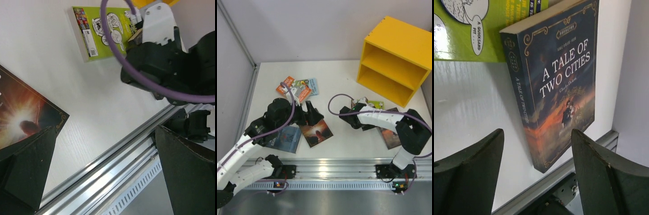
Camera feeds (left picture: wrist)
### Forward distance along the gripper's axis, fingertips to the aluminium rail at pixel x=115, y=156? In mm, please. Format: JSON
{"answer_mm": 114}

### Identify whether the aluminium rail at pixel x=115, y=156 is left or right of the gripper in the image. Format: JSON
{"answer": "right"}

